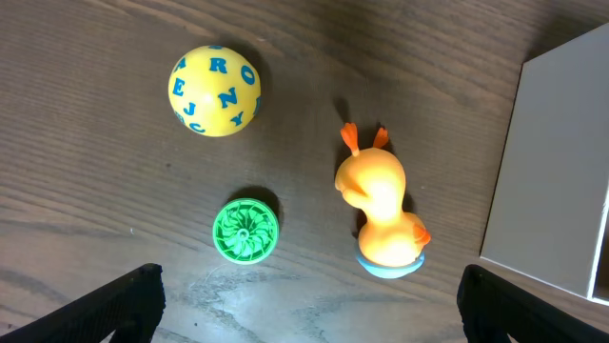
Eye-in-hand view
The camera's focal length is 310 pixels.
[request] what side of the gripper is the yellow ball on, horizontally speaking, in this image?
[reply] Left
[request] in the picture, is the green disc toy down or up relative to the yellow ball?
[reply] Down
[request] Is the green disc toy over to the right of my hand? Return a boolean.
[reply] False
